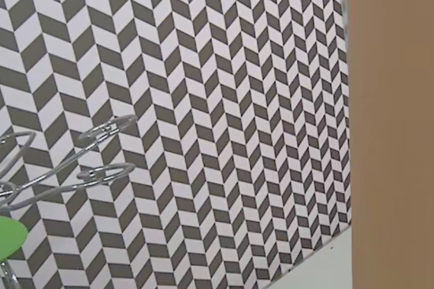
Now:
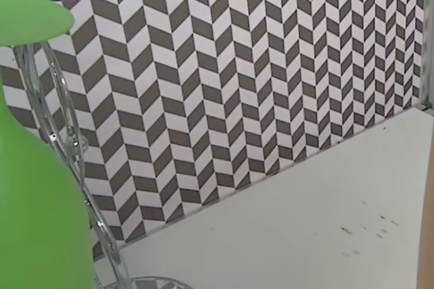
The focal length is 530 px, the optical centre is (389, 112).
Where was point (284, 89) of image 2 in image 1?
[229, 230]
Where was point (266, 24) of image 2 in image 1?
[204, 174]
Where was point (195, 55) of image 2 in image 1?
[138, 217]
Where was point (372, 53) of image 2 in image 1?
[311, 178]
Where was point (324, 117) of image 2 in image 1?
[271, 249]
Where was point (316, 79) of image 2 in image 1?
[259, 214]
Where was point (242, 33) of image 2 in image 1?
[182, 187]
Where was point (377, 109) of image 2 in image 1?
[323, 230]
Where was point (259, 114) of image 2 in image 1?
[207, 259]
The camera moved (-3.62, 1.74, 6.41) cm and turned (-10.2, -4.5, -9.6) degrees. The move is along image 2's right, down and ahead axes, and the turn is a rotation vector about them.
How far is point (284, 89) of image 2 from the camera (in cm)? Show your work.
Same point in image 1: (229, 230)
Lens distortion: small, but non-square pixels can throw off triangulation
Depth by eye: about 74.6 cm
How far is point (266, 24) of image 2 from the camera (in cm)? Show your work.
Same point in image 1: (204, 174)
Lens distortion: small, but non-square pixels can throw off triangulation
Depth by eye: about 69.3 cm
